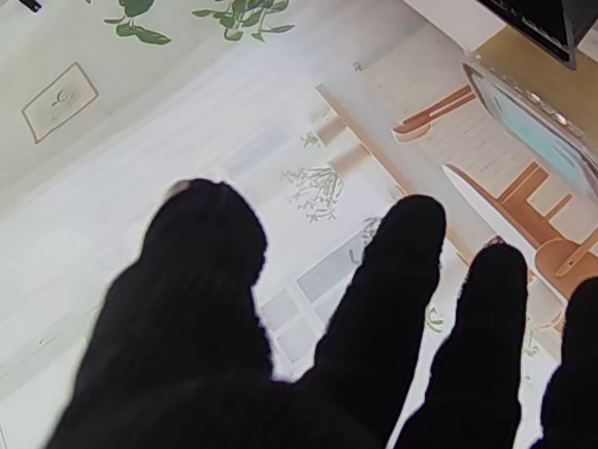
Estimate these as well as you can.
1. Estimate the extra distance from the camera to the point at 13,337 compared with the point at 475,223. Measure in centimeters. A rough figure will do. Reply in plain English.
The point at 13,337 is farther from the camera than the point at 475,223 by 21 centimetres.
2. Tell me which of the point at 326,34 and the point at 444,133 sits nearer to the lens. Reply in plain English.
Between the point at 326,34 and the point at 444,133, the lens is nearest to the point at 444,133.
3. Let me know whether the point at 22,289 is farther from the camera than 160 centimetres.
no
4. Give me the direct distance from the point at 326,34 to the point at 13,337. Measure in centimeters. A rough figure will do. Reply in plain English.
distance from the point at 326,34 to the point at 13,337 is roughly 57 centimetres
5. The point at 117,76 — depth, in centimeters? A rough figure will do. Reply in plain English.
The point at 117,76 appears at a camera distance of 97 centimetres.
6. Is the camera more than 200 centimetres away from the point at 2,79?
no
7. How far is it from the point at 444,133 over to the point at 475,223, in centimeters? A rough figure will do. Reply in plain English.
The segment joining the point at 444,133 and the point at 475,223 has a length of 13 centimetres.
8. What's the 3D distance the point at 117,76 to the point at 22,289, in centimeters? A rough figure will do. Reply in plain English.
Measured point to point, the point at 117,76 and the point at 22,289 are 35 centimetres apart.
